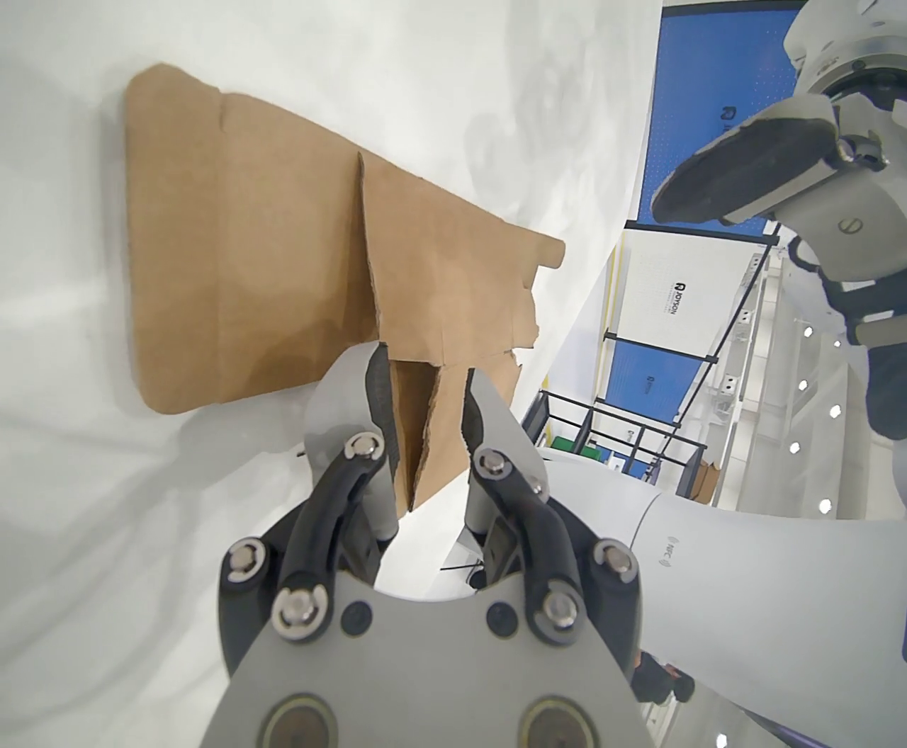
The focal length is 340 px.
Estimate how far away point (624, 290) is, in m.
3.404
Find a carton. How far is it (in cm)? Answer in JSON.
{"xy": [246, 285], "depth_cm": 9.4}
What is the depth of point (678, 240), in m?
2.824
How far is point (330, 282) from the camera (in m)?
0.117
